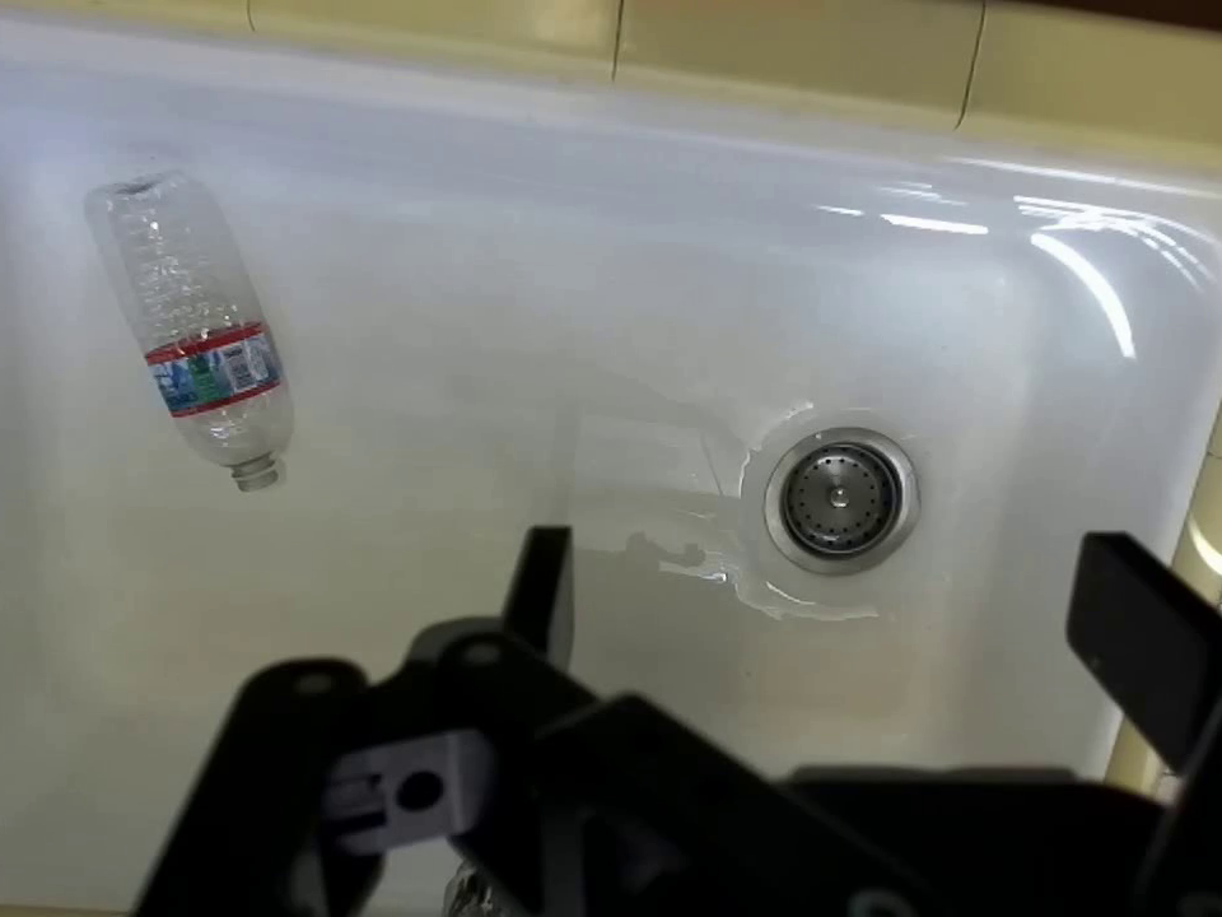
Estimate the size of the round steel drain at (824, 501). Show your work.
True span ≈ 10.9 cm
Edge pixels: (766, 501), (917, 501)
Apparent span = 917 − 766 = 151 px
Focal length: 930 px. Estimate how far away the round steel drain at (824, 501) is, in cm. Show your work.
Distance = focal length × true span / apparent span = 930 × 10.9 / 151 = 67.1 cm
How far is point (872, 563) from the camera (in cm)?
68.8
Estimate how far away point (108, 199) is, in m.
0.591
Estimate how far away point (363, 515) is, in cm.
66.4
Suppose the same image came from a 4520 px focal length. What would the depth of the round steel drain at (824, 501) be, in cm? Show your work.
Distance = focal length × true span / apparent span = 4520 × 10.9 / 151 = 326.3 cm
